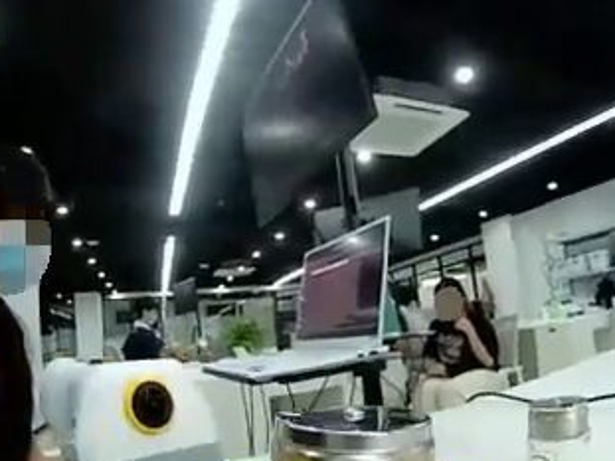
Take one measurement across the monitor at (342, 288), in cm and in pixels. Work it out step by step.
Actual size ≈ 21.7 cm
Endpoints: (340, 337), (345, 234)
Size in pixels = sqrt((345 - 340)^2 + (337 - 234)^2) = 103 px
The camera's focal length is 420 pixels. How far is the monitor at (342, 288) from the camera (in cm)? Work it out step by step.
Distance from the camera = focal length * actual size / size in pixels = 420 * 21.7 / 103 = 88.5 cm
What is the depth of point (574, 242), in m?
5.10
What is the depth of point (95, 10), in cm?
183.4
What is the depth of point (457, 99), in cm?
344.4
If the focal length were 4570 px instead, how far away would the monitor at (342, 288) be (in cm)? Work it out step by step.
Distance from the camera = focal length * actual size / size in pixels = 4570 * 21.7 / 103 = 962.8 cm
